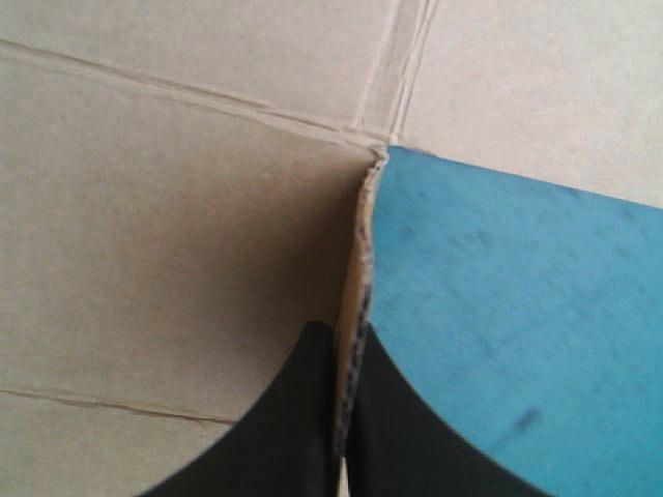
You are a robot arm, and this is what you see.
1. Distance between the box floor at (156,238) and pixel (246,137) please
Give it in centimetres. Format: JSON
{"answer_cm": 4.0}
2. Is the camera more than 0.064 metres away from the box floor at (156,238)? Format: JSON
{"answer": true}
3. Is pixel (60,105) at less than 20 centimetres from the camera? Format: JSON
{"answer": true}
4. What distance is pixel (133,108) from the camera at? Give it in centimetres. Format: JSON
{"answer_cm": 14.0}
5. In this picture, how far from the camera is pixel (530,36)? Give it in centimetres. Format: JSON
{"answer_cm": 14.6}
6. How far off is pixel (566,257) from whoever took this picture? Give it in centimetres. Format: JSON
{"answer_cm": 16.6}
